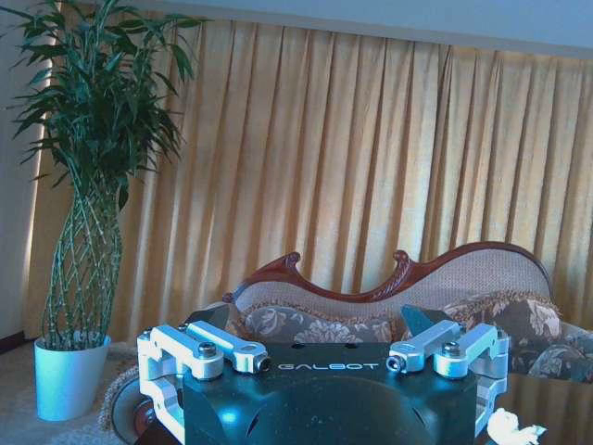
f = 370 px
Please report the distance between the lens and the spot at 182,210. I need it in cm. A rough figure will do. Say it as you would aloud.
two hundred forty-nine centimetres
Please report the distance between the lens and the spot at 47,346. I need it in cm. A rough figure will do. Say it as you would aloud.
one hundred seventy-five centimetres
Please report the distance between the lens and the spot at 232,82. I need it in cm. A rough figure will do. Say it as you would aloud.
two hundred forty-eight centimetres
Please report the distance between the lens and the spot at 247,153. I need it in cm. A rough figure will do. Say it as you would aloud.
two hundred forty-eight centimetres
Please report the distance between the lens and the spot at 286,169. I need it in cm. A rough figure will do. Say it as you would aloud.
two hundred forty-eight centimetres
